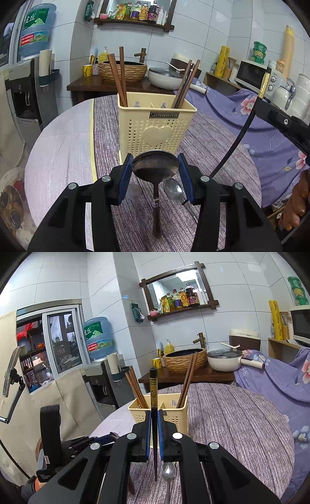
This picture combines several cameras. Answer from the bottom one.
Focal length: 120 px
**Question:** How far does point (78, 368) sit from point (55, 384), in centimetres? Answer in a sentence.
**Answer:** The direct distance between point (55, 384) and point (78, 368) works out to 32.0 cm.

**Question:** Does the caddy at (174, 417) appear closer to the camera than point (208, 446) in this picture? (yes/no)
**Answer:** No.

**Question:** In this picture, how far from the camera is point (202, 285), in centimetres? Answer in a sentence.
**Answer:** The distance between the lens and point (202, 285) is 82.1 cm.

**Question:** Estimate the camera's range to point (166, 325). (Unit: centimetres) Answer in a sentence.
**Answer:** The distance from the camera to point (166, 325) is 119.2 cm.

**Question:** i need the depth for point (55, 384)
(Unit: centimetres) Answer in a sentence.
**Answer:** Seen from the camera, point (55, 384) lies at a depth of 79.6 cm.

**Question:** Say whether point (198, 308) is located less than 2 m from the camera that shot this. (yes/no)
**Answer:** Yes.

